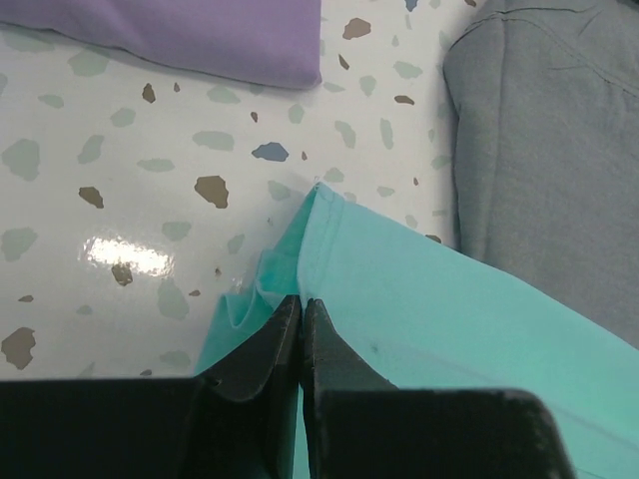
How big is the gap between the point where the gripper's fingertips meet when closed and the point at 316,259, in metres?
0.04

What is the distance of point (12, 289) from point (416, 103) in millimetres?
240

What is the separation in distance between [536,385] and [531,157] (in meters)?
0.14

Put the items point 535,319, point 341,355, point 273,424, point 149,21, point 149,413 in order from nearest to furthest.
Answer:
point 149,413
point 273,424
point 341,355
point 149,21
point 535,319

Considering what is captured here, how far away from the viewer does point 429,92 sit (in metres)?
0.26

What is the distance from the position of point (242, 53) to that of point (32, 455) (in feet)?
0.64

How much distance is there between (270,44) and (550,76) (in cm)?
18.6

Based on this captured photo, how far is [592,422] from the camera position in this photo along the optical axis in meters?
0.23

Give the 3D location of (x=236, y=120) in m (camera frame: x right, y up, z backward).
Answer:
(-0.049, 0.066, -0.210)

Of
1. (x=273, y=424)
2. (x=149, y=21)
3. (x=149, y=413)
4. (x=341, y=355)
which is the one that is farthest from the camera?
(x=149, y=21)

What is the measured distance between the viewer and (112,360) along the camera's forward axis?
0.17 meters

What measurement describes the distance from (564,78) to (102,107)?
282 mm

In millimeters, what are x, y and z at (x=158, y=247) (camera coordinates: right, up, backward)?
(-82, -3, -189)

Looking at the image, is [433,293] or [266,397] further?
[433,293]

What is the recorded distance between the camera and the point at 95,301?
0.18 metres

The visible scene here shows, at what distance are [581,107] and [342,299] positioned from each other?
0.720ft

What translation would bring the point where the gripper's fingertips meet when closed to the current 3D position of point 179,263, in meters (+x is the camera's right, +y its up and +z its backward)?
(-0.064, 0.014, -0.043)

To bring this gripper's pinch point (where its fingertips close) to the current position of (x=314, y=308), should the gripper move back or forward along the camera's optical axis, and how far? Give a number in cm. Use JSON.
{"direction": "back", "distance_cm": 2.2}

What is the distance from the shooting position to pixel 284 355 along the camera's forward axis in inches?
3.51

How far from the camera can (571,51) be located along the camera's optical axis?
0.26 meters

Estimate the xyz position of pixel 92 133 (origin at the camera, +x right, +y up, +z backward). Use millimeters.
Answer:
(-113, 53, -186)

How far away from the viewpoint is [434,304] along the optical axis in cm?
20.5

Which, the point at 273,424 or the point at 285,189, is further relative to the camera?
the point at 285,189

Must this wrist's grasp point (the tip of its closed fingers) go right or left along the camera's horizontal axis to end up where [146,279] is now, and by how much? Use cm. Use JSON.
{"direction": "left", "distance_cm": 7.8}

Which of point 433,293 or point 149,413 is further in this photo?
point 433,293

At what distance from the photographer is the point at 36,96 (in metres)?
0.18

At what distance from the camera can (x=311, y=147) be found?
22.3 centimetres
